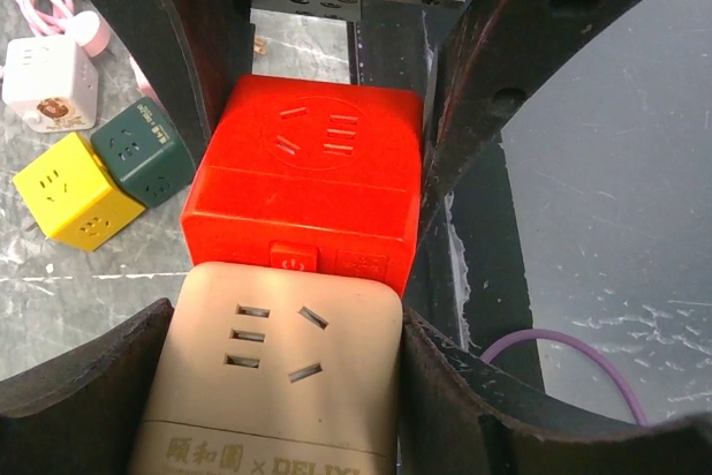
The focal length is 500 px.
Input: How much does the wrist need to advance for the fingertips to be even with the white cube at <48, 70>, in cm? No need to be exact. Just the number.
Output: 28
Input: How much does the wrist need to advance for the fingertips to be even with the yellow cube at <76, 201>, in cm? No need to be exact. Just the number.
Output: 17
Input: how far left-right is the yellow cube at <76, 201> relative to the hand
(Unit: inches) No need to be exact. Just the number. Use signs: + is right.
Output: -6
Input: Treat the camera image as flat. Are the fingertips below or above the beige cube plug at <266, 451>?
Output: Above.
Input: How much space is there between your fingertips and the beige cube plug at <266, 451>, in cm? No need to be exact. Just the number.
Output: 5
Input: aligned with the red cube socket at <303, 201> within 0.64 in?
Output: No.
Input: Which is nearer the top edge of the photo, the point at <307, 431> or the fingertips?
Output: The fingertips.
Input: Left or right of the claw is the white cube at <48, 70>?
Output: left
